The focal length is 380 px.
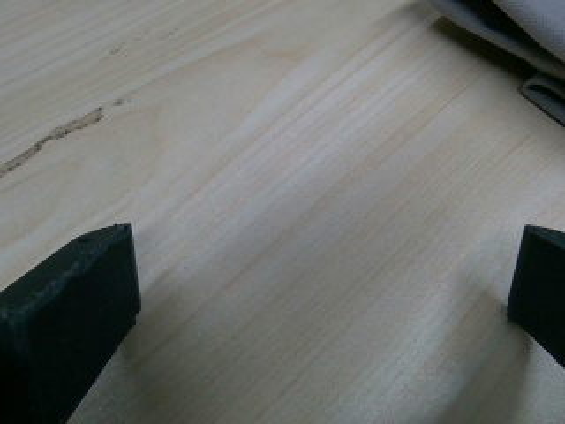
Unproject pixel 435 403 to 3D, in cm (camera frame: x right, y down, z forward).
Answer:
(3.7, 4.6, 9.1)

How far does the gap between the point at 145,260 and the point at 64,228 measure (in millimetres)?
27

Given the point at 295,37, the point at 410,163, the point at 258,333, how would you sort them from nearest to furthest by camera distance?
the point at 258,333 < the point at 410,163 < the point at 295,37

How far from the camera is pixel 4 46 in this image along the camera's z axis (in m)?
0.14

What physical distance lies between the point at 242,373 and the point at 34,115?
4.31 inches

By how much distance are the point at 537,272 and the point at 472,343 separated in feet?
0.10

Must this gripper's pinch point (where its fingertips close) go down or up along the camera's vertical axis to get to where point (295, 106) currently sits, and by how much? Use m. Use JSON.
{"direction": "up", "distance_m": 0.043}

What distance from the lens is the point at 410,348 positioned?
0.10 m

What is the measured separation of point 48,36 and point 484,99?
16.3cm

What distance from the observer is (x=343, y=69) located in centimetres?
13.7

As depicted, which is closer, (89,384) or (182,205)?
(89,384)

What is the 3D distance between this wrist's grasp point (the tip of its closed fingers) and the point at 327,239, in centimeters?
0.4

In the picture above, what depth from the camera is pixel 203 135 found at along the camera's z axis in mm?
126

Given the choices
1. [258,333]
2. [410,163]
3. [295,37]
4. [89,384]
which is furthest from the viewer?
[295,37]

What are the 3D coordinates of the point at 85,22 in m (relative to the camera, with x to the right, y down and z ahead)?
(-0.077, -0.074, 0.150)

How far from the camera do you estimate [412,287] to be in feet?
0.34

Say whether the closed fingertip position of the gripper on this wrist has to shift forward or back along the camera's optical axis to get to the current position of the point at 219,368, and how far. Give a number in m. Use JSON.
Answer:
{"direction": "back", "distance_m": 0.018}

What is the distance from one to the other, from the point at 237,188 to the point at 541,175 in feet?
0.31

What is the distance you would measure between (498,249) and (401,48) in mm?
81

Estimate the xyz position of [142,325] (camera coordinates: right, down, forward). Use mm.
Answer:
(-36, 30, 100)

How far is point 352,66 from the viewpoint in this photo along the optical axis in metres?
0.14

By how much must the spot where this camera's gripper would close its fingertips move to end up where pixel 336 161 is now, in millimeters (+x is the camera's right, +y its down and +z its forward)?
(5, -23, 7)

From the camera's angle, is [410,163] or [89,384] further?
[410,163]

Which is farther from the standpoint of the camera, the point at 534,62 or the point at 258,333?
the point at 534,62

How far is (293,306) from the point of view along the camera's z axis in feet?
0.33

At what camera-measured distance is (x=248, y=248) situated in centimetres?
10.9

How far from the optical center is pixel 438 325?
99mm
